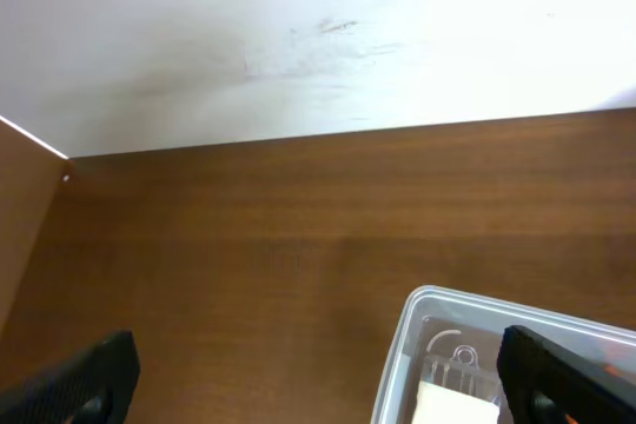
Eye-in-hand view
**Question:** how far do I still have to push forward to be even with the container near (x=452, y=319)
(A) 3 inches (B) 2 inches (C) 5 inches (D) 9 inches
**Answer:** (D) 9 inches

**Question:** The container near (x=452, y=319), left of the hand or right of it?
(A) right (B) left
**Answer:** (A) right

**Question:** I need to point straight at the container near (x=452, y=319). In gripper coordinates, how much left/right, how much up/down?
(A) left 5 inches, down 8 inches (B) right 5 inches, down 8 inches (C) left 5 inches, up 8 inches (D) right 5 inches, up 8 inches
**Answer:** (B) right 5 inches, down 8 inches

